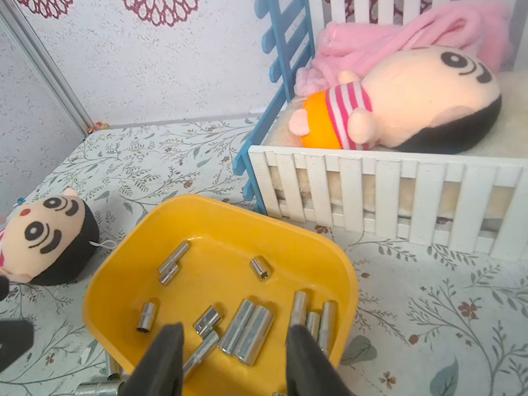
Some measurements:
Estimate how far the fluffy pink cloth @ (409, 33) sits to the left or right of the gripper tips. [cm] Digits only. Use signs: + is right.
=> 20.1
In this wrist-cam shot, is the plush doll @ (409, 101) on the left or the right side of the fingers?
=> right
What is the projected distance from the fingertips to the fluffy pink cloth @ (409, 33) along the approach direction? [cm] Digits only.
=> 31.2
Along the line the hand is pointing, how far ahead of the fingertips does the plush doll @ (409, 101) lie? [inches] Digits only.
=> 7.8
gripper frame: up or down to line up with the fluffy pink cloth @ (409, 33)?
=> up
